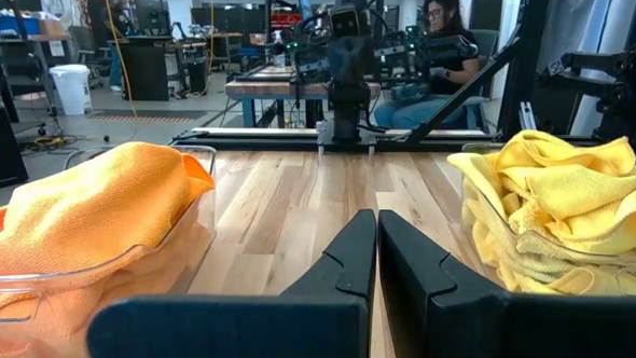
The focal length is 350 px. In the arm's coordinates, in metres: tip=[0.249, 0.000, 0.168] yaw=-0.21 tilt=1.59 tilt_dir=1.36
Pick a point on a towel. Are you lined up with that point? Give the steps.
Towel: at (576, 217)
Where the gripper would land if lowered straight down: below the image
Gap right in the image ≈ 0.187 m
Gap up in the image ≈ 0.173 m
Image right, in the arm's axes = (cos(yaw), sin(yaw)) = (cos(-0.21), sin(-0.21)) = (0.978, -0.208)
Image up, in the arm's axes = (-sin(yaw), cos(yaw)) = (0.208, 0.978)
Move = gap right × image right + gap up × image up = 0.187 × (0.978, -0.208) + 0.173 × (0.208, 0.978) = (0.219, 0.130) m
Goal = tip + move = (0.249, 0.000) + (0.219, 0.130) = (0.468, 0.130) m
Distance to move = √(0.219² + 0.130²) = 0.255 m
Lined up (within 0.02 m)? 0.255 ≥ 0.02, so no
